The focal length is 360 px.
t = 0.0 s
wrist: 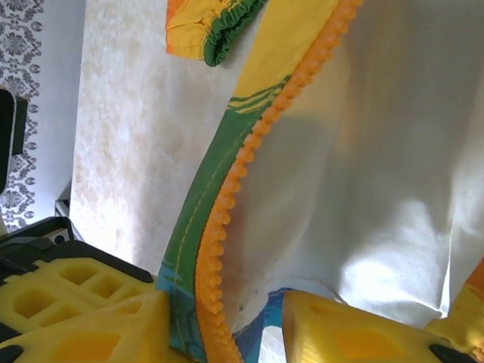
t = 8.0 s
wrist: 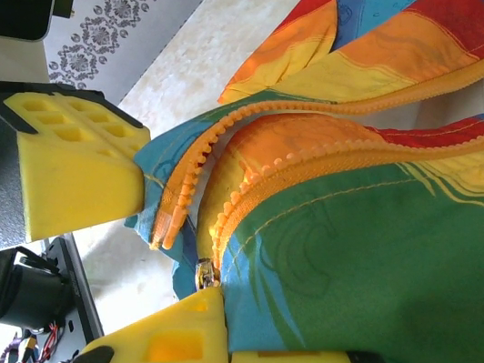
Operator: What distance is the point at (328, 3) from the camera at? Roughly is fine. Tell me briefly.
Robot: Somewhere near 15 inches.
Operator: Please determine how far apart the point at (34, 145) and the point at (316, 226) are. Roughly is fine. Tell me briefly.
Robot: Estimated: 3 inches.
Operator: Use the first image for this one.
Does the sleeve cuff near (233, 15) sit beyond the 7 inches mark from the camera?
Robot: Yes
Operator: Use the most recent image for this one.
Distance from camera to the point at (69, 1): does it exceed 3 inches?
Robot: Yes
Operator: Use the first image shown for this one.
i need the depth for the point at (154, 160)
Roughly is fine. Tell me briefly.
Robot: Depth: 13 inches.
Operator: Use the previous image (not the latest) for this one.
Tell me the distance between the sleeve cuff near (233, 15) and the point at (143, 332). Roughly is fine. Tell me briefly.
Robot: Best guess: 8 inches.
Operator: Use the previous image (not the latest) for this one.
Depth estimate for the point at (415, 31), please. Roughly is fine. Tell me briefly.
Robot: Maybe 5 inches.
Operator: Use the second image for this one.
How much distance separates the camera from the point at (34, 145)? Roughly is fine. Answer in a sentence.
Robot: The point at (34, 145) sits about 4 inches away.
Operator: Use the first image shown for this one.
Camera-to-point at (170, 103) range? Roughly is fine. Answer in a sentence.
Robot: The point at (170, 103) sits about 12 inches away.
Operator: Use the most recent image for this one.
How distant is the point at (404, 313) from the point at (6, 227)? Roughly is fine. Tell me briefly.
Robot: approx 5 inches
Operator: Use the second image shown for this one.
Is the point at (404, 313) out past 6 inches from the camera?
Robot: No
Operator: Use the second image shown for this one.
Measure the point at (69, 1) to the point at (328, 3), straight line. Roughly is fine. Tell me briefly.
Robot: Around 11 inches, point to point.
